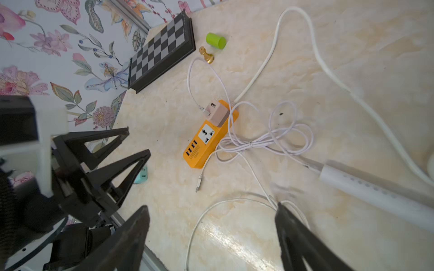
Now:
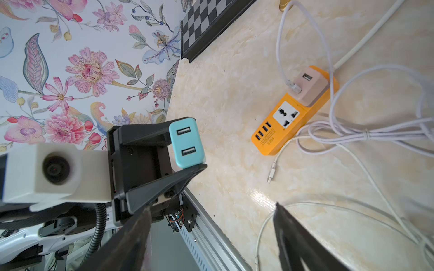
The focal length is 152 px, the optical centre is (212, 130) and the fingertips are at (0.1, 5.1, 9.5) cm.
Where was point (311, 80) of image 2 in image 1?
[215, 107]
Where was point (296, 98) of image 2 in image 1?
[208, 120]
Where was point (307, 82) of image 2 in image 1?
[213, 108]
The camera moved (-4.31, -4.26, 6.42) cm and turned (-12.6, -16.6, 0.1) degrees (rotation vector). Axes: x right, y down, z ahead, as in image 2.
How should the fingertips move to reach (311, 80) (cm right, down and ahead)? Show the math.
Same point in image 1: (215, 107)
Lens distortion: small
With the camera's turn undone = (215, 107) rotated by (12.6, 16.6, -0.1) degrees = (262, 69)
Shift in x = 262 - 311 = -49 px
Pixels from centre = 262 - 212 = 50 px
Depth = (focal length * move right - pixels from centre * move ahead) / shift = (152 * (-4.31) - 50 * 6.42) / (-49) = (-655.12 - 321) / (-49) = -976.12 / (-49) = 19.9 cm
Right of the camera ~ 13.0 cm
Down from the camera ~ -6.0 cm
From the fingertips = (right, down, depth) - fingertips = (13.0, -6.0, 19.9) - (0.1, 5.1, 9.5) = (12.9, -11.1, 10.4) cm
Between the fingers? no
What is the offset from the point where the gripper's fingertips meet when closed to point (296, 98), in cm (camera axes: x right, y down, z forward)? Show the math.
Same point in image 1: (208, 120)
Lens distortion: small
With the camera's turn undone = (208, 120) rotated by (12.6, 16.6, -0.1) degrees = (254, 84)
Shift in x = 254 - 296 = -42 px
Pixels from centre = 254 - 212 = 42 px
Depth = (focal length * move right - pixels from centre * move ahead) / shift = (152 * (-4.31) - 42 * 6.42) / (-42) = (-655.12 - 269.64) / (-42) = -924.76 / (-42) = 22.0 cm
Right of the camera ~ 12.2 cm
Down from the camera ~ -4.2 cm
From the fingertips = (right, down, depth) - fingertips = (12.2, -4.2, 22.0) - (0.1, 5.1, 9.5) = (12.1, -9.3, 12.5) cm
Between the fingers? no
